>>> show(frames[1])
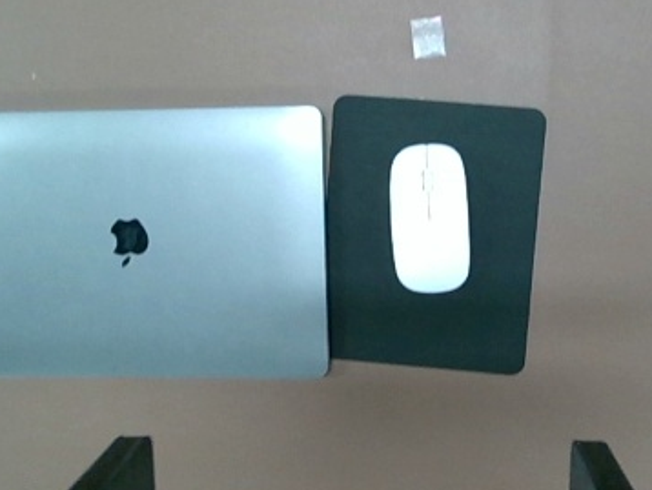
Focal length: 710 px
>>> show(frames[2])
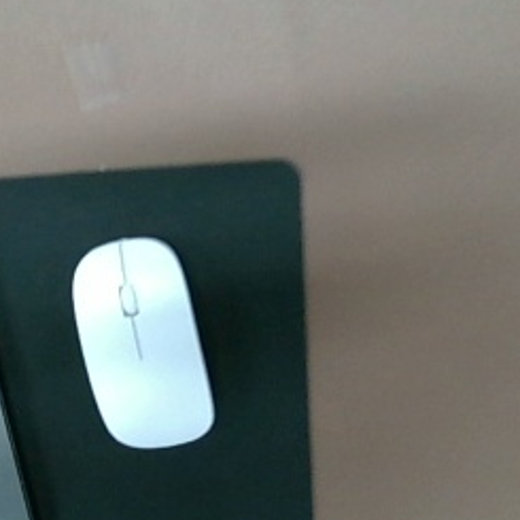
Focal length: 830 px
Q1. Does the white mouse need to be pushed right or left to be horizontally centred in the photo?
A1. right

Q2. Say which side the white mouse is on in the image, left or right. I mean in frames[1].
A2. right

